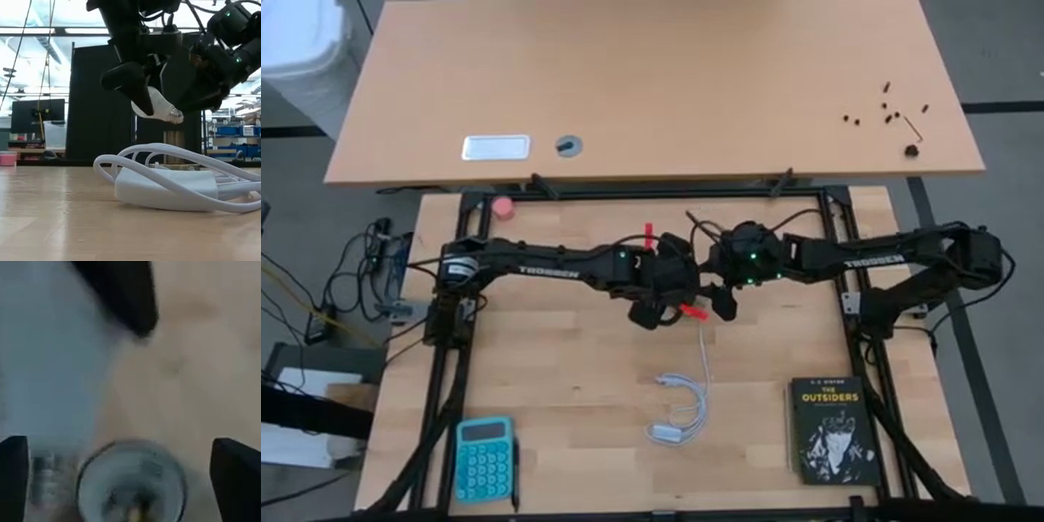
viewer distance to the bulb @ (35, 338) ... 11.3 cm
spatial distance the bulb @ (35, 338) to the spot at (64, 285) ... 1.6 cm
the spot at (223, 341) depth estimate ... 29.7 cm
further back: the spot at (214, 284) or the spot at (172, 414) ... the spot at (214, 284)
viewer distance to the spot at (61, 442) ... 12.3 cm
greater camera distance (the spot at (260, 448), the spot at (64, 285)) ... the spot at (260, 448)
